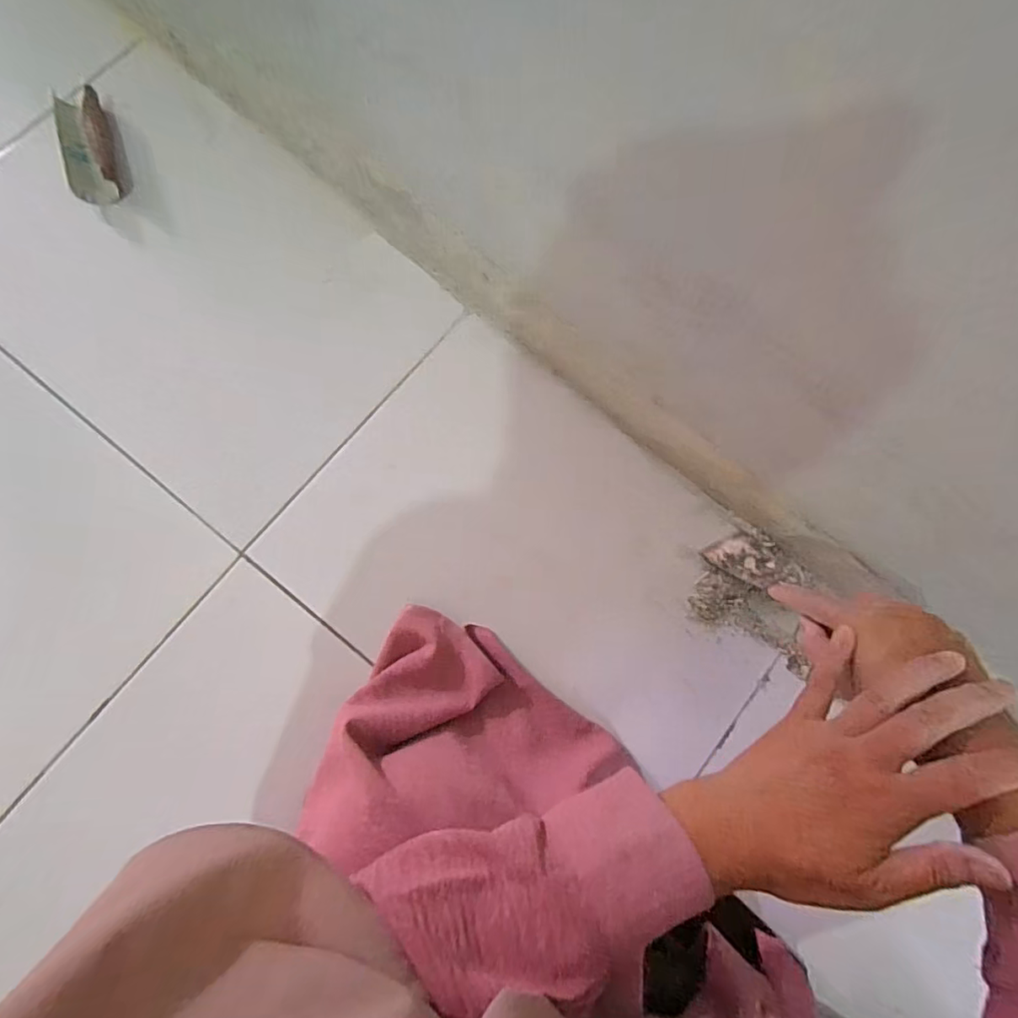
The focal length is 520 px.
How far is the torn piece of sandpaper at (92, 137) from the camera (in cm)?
46.7
